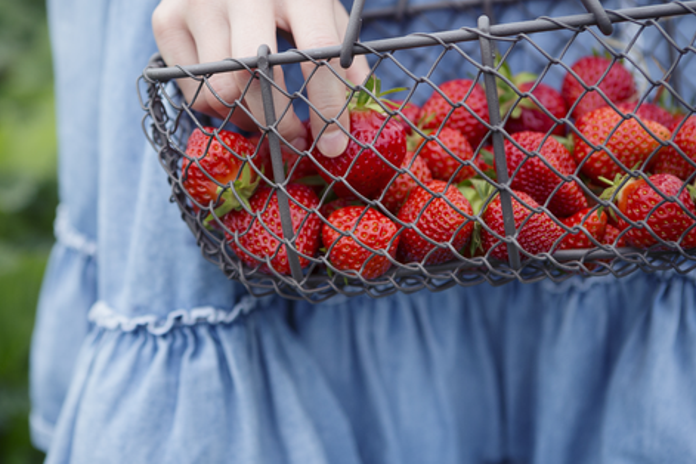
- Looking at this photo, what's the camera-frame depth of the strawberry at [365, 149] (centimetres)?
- Around 36.9 cm.
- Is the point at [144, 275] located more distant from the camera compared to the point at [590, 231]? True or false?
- True.
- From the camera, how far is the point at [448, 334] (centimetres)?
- Around 45.7 cm.
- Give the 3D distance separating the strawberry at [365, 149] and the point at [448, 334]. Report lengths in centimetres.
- Around 13.5 cm.
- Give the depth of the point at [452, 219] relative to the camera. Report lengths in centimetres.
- Around 36.6 cm.
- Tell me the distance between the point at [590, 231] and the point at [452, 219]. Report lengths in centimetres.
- Around 5.5 cm.
